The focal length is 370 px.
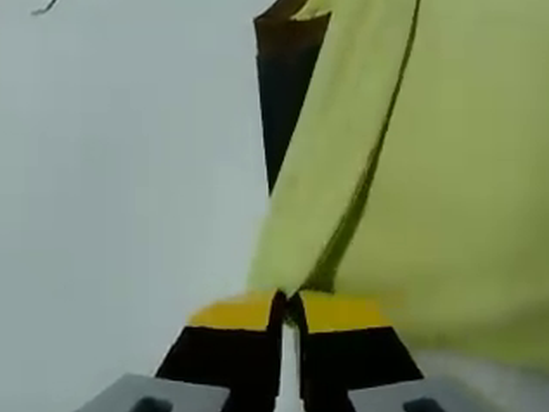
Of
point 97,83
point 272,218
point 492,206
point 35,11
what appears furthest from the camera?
point 35,11

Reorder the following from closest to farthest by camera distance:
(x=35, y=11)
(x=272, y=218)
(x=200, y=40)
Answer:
1. (x=272, y=218)
2. (x=200, y=40)
3. (x=35, y=11)

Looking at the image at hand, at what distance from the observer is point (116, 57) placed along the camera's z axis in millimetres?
226

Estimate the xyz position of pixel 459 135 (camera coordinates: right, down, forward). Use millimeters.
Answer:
(74, -25, 131)

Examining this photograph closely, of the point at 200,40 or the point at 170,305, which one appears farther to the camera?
the point at 200,40

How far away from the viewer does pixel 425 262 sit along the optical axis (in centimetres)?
12.5

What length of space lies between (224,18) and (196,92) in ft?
0.172

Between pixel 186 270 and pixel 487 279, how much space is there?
126 millimetres

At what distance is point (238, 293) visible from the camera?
153 millimetres

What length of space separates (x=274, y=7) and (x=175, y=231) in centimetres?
12.9

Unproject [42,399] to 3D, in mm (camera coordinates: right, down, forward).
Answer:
(-148, 135, 180)

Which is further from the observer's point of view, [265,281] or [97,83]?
[97,83]

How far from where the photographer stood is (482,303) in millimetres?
114

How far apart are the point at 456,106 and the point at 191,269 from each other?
135 mm

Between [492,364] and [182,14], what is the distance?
0.255 m

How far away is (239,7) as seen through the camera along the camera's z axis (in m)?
0.195

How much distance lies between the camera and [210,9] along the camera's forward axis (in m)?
0.204

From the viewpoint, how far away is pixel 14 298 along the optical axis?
8.20 inches

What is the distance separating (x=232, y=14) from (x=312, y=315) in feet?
0.579

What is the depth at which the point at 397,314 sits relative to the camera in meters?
0.127

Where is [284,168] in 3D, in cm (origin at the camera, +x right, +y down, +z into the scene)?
(0.4, -1.5, 15.0)

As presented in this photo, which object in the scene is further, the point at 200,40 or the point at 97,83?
the point at 97,83

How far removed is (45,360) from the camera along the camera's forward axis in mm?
185
